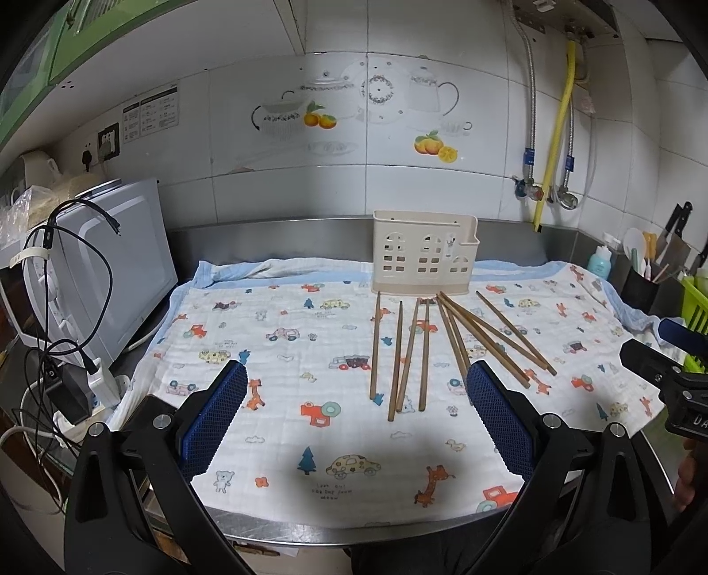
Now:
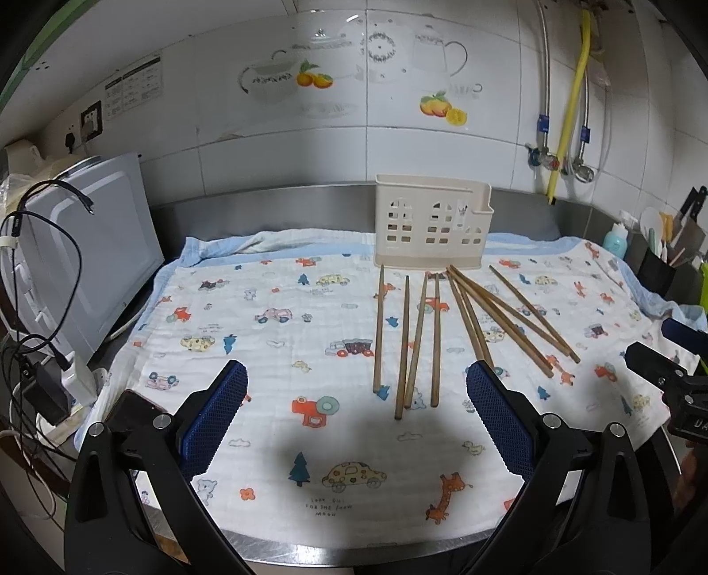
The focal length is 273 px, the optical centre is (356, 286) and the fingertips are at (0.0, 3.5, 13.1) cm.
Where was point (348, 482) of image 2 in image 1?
[349, 471]
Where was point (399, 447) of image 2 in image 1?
[392, 443]
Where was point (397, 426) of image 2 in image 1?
[390, 426]
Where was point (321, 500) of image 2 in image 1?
[325, 486]
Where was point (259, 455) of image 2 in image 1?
[272, 450]
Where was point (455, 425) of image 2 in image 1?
[440, 426]
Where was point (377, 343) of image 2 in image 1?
[374, 358]
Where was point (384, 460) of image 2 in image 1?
[379, 453]
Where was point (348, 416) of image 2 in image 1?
[349, 418]
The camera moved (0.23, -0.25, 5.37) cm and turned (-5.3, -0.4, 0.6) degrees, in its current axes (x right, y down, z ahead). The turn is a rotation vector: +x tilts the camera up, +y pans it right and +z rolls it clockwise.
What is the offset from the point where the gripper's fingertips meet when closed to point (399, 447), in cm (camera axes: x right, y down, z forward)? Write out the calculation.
Match in image 1: (392, 443)
Lens distortion: large, but it mostly cancels out here
With the camera's turn undone = (392, 443) rotated by (5.3, 0.4, -0.6) degrees = (394, 411)
Parallax in y = 411 - 447 = -36 px
Pixels from centre = 411 - 286 = 125 px
Depth = (focal length * move down - pixels from centre * move ahead) / parallax = (273 * (-0.25) - 125 * 5.37) / (-36) = (-68.25 - 671.25) / (-36) = -739.5 / (-36) = 20.5 cm
Right of the camera: about 3.7 cm
Down from the camera: about 14.0 cm
Offset = (right, down, depth) - fingertips = (3.7, 14.0, 20.5) - (0.0, 3.5, 13.1) = (3.7, 10.5, 7.4) cm
Is that point where the fingertips would close? no
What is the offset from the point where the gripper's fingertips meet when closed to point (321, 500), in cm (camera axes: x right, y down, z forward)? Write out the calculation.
Match in image 1: (325, 486)
Lens distortion: too large to triangulate
Depth: about 16.4 cm
Right of the camera: about -2.8 cm
Down from the camera: about 16.9 cm
Offset = (right, down, depth) - fingertips = (-2.8, 16.9, 16.4) - (0.0, 3.5, 13.1) = (-2.8, 13.4, 3.3) cm
Is that point where the fingertips would close? no
